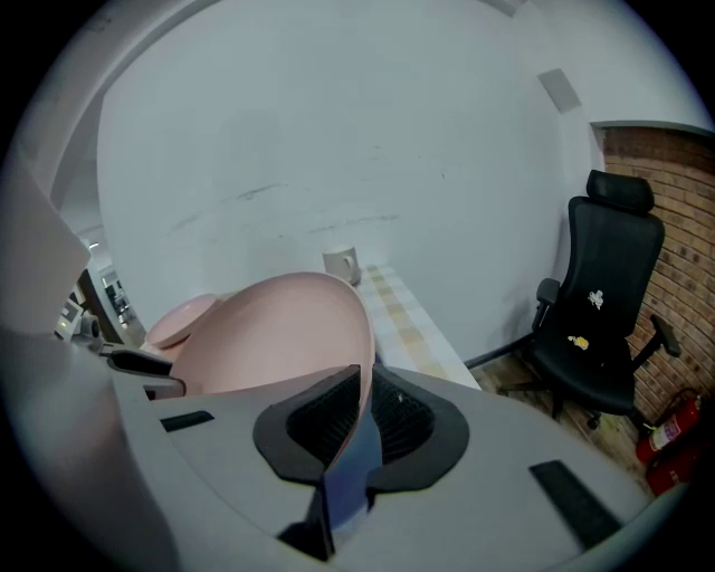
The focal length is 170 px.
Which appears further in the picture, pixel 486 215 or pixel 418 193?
pixel 486 215

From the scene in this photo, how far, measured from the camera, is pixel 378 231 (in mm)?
496

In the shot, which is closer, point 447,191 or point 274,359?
point 274,359

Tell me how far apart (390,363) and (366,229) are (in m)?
0.39

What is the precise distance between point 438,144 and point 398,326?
542 mm

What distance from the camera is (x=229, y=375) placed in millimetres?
145

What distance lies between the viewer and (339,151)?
0.39 m

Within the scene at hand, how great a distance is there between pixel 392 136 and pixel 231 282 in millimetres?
689

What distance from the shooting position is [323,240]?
48.8cm

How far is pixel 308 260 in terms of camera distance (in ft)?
1.66

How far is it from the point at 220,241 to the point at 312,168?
1.223 feet

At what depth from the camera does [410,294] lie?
13.60 inches

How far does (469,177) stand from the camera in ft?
1.48

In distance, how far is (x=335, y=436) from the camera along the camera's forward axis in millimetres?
70

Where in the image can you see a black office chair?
(603, 313)

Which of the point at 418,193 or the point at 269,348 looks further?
the point at 418,193

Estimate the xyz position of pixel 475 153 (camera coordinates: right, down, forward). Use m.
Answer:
(0.373, -0.434, 0.420)

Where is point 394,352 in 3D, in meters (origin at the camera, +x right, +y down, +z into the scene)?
(0.042, 0.095, 0.217)
